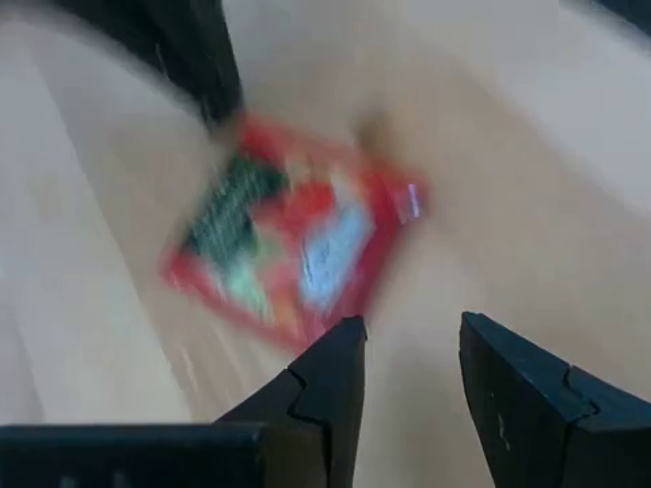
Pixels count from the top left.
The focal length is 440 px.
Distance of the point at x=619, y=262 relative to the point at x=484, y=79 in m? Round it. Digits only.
0.07
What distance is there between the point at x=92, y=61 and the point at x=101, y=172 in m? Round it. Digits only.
0.06
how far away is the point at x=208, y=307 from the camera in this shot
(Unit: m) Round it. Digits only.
0.14
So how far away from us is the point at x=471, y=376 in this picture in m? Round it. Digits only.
0.09
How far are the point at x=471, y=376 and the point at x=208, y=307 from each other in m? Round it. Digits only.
0.09
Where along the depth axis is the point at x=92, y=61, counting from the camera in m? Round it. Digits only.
0.21
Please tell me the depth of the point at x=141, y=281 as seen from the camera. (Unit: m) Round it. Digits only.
0.16
